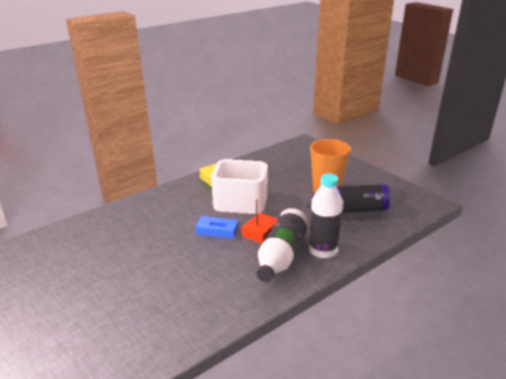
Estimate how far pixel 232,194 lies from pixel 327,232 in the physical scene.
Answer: 253 millimetres
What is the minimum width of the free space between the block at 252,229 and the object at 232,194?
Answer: 34 millimetres
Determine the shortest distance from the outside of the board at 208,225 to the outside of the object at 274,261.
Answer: 81 millimetres
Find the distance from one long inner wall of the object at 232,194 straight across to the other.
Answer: 82 millimetres
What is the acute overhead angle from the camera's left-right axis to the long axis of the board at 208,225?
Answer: 12 degrees
